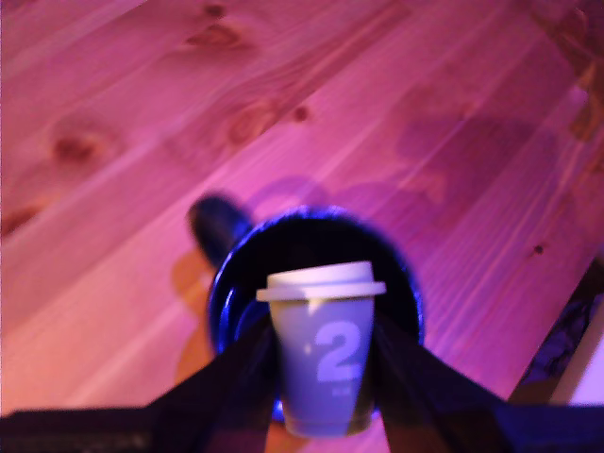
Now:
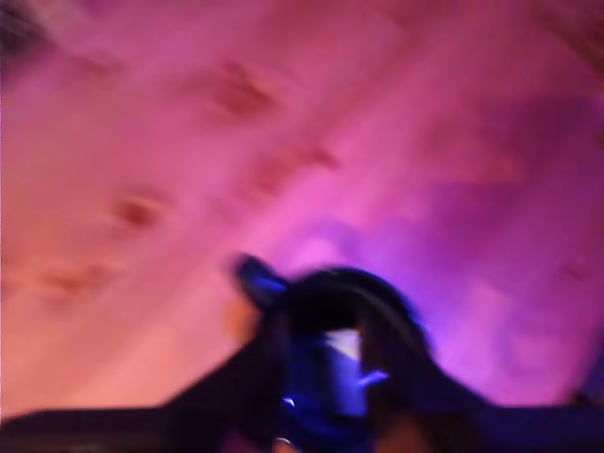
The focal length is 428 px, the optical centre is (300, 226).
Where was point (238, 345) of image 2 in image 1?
[195, 310]
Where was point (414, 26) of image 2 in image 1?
out of view
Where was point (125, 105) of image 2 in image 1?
[75, 32]
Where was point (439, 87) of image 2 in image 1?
[421, 58]
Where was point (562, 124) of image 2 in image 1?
[536, 108]
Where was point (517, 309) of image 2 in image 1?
[489, 286]
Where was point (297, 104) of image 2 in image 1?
[274, 56]
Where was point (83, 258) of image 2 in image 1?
[13, 200]
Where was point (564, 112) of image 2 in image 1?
[539, 98]
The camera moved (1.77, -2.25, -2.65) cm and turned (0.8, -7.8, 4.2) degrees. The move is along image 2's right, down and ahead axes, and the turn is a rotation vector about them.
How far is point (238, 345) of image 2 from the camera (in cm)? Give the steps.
In image 1: (195, 310)
Lens distortion: small
Corrected for the turn = (195, 310) rotated by (-0.8, 7.8, -4.2) degrees = (261, 319)
Parallax in y = 319 − 345 = -26 px
Pixels from centre = 319 − 226 = 93 px
Depth = (focal length × move down − pixels from centre × move ahead) ÷ parallax = (428 × (-2.25) − 93 × (-2.65)) ÷ (-26) = (-963 − (-246.45)) ÷ (-26) = -716.55 ÷ (-26) = 27.6 cm
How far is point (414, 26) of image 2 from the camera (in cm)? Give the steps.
In image 1: out of view, so can't triangulate
Estimated depth ≈ 38.2 cm
